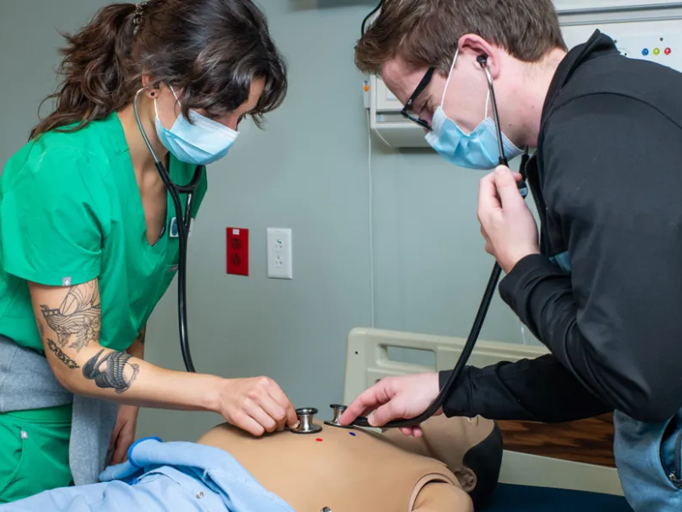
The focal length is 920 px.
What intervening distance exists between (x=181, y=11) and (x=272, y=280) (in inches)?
37.8

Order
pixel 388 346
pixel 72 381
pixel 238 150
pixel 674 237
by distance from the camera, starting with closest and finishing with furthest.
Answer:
pixel 674 237 → pixel 72 381 → pixel 388 346 → pixel 238 150

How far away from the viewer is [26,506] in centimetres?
119

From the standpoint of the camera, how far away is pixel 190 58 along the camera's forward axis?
1.27 metres

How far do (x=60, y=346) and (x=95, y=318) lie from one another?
0.06m

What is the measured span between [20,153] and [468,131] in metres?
0.64

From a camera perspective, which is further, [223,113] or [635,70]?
[223,113]

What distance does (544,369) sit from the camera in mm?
1165

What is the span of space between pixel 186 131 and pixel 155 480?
0.48m

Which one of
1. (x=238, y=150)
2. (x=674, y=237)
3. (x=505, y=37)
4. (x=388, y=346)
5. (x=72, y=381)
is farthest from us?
(x=238, y=150)

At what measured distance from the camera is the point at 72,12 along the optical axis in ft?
7.79

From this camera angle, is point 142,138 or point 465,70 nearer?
point 465,70

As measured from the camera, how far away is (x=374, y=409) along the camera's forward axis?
1351mm

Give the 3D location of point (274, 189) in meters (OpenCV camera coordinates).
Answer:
(-0.15, -0.15, 2.12)

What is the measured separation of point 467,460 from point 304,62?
1.00m

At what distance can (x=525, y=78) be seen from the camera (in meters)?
0.99

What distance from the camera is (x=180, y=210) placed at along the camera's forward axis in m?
1.40

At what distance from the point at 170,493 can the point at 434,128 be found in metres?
0.56

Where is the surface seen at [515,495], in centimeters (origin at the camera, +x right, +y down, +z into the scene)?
(29, 40, 152)

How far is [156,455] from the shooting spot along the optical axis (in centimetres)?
126

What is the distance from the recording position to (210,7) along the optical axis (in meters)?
1.28

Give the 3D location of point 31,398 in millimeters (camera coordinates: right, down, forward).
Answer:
(-462, 212, 1399)

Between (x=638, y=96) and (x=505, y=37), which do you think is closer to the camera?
(x=638, y=96)
